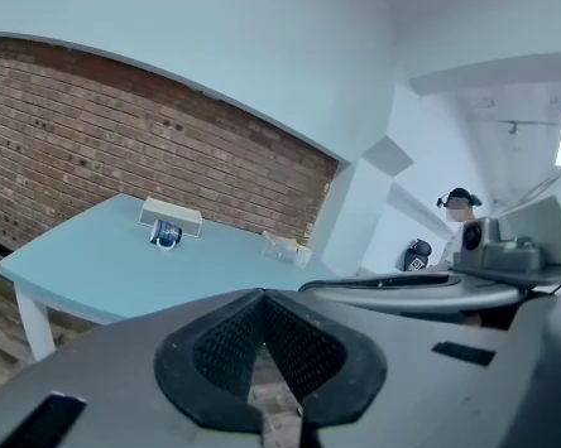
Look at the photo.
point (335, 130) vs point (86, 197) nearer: point (86, 197)
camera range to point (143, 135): 76.5 centimeters
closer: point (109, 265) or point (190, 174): point (109, 265)
